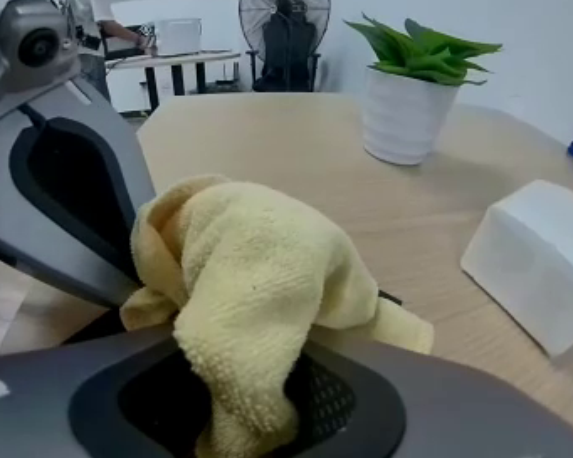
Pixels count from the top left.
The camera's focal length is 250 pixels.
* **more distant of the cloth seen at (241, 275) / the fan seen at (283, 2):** the fan
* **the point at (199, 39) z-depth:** 135 cm
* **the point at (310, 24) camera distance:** 177 cm
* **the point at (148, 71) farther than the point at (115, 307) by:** 146 cm
